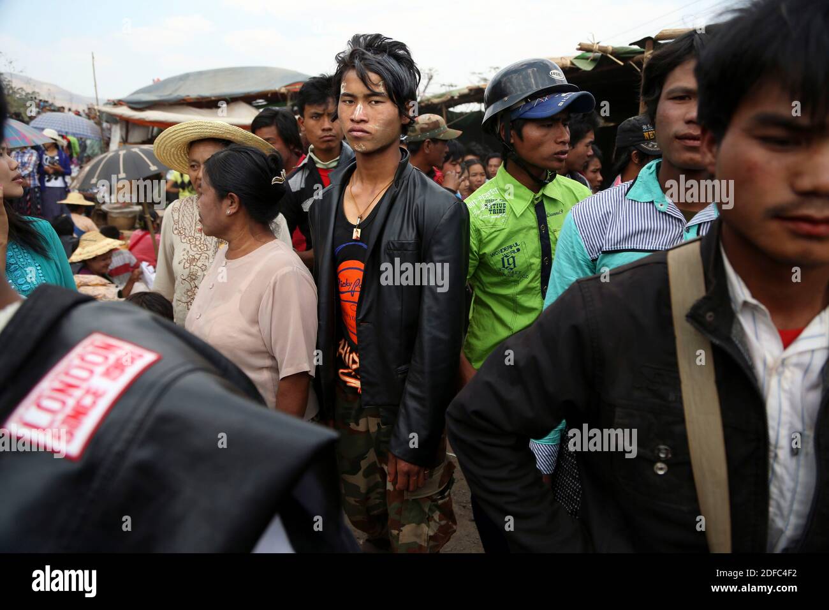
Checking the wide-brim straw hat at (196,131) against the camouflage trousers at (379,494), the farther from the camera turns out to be the wide-brim straw hat.
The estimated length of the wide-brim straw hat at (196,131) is 0.37 metres.
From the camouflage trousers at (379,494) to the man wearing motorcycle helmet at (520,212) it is 0.84 metres.
